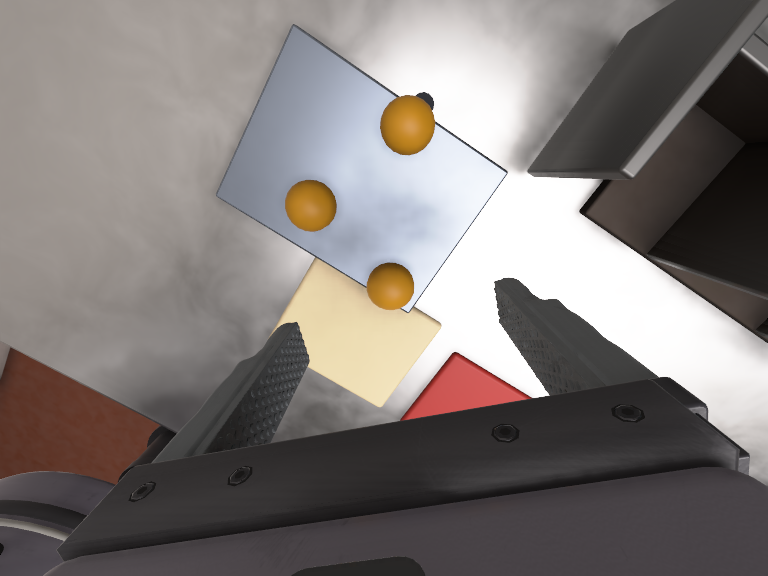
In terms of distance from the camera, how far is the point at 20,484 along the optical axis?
0.398 meters

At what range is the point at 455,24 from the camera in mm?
240

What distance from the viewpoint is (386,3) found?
0.782ft

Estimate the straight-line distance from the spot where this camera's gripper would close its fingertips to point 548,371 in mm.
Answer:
82

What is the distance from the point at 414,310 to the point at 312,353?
97 millimetres

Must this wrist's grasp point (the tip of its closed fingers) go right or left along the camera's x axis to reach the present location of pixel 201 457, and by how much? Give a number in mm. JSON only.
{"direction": "left", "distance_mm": 46}

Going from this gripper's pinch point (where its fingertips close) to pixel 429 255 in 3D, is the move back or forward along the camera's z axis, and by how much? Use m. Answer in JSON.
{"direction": "forward", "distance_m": 0.081}

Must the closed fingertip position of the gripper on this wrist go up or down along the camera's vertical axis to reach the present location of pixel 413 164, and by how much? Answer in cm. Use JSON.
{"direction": "up", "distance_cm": 10.3}

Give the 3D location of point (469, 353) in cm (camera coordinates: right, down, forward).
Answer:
(7.5, 5.7, 31.3)

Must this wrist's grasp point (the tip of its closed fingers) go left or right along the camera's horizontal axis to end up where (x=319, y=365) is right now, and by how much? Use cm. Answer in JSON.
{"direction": "left", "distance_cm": 6.4}

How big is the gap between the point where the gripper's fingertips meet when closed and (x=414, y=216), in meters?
0.102

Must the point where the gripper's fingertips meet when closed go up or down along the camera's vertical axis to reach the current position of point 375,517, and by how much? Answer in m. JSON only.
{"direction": "down", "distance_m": 0.016}

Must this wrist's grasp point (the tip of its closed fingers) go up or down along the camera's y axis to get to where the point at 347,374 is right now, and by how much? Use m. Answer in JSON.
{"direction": "down", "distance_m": 0.059}

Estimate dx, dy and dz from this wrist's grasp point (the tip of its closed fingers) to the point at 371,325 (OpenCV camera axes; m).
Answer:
(-0.018, 0.014, 0.117)

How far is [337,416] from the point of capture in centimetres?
34.1

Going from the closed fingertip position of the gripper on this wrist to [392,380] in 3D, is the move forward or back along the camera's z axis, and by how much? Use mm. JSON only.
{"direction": "forward", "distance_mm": 132}

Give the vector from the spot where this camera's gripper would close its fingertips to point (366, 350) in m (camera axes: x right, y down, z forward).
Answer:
(-0.022, 0.036, 0.124)

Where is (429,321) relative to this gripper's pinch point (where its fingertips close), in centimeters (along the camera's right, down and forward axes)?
(3.1, 1.0, 11.3)

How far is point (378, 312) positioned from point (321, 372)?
77 millimetres

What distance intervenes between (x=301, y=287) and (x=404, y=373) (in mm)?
116
